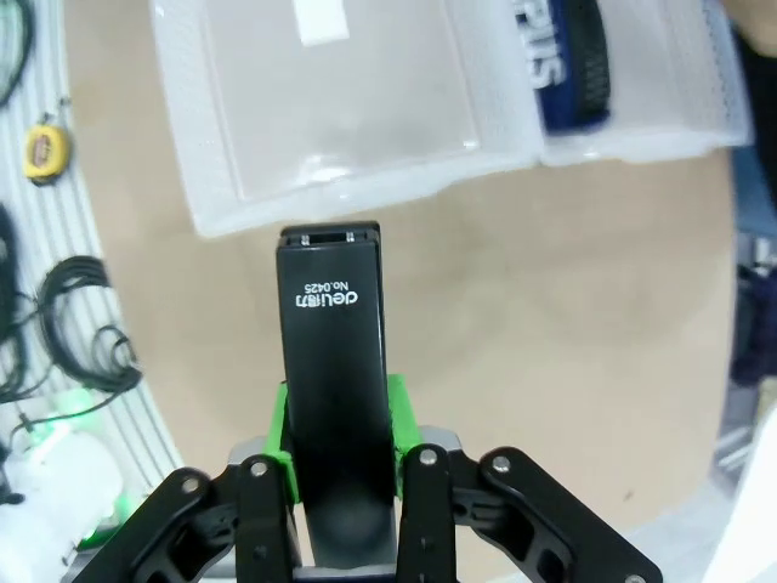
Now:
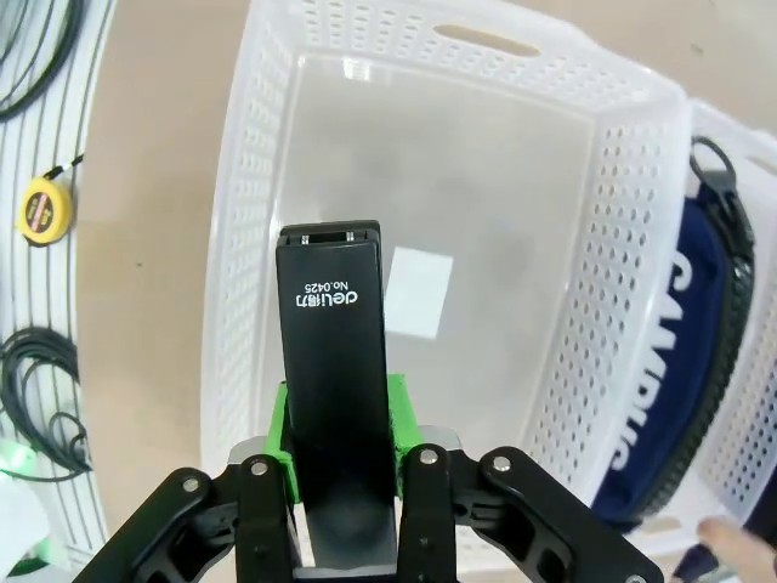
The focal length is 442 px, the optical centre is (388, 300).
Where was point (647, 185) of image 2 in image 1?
out of view
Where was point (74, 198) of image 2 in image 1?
[69, 134]
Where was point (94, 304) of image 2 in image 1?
[91, 138]
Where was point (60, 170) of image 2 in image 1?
[49, 116]
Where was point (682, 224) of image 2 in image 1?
out of view
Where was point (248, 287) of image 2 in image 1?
[193, 41]
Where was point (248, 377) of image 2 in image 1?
[213, 114]
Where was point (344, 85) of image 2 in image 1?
out of view
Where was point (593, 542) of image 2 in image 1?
on the gripper
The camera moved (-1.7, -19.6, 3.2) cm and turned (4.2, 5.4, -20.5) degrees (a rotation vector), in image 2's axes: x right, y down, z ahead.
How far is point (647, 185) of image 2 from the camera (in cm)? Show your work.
Match in image 1: out of view, so can't triangulate
Depth by eye: about 19.8 cm
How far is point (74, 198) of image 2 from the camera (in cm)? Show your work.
Match in image 1: (69, 134)
Lens distortion: too large to triangulate
Depth by eye: about 35.2 cm
